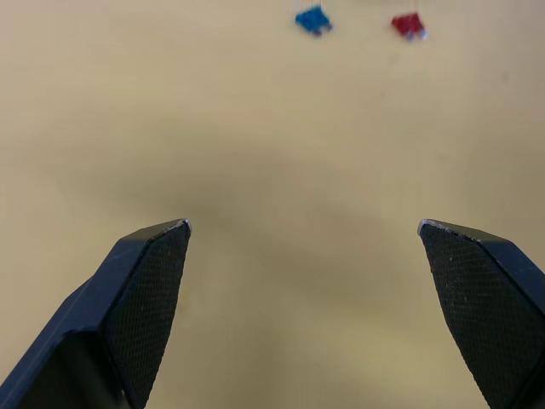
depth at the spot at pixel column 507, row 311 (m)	0.063
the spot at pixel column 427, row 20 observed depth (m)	0.219
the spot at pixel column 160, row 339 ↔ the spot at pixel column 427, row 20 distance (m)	0.246
